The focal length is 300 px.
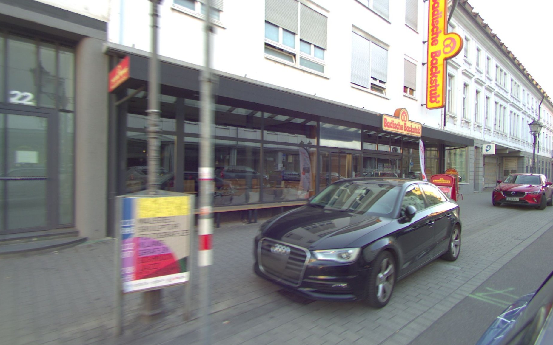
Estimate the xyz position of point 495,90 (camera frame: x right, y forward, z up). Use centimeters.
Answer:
(1752, 2412, 634)

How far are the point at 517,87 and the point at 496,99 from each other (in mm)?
8797

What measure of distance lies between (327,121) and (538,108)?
40055 mm

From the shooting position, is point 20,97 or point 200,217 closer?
point 20,97

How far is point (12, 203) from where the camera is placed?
5.32m

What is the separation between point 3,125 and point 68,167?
123 cm

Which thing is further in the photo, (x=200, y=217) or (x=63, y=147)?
(x=200, y=217)

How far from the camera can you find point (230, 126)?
11.7 metres

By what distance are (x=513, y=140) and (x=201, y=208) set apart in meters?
32.1

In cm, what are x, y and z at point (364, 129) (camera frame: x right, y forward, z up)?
(354, 1196, 167)

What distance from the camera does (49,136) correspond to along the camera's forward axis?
18.6 ft

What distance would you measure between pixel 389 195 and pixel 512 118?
100 ft

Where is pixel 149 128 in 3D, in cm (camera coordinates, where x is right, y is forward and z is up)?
(-277, 638, 91)

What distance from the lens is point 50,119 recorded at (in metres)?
5.66

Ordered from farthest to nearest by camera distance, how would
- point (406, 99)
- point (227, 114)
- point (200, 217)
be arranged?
point (406, 99), point (227, 114), point (200, 217)

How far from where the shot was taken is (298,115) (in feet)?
26.1

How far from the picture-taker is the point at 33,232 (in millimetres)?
5406

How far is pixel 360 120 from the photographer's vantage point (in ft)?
29.2

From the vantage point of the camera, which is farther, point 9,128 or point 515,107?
point 515,107

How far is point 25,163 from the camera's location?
5.45 m

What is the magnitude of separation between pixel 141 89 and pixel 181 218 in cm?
313

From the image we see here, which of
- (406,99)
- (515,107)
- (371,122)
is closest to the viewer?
(371,122)

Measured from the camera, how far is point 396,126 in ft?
33.8
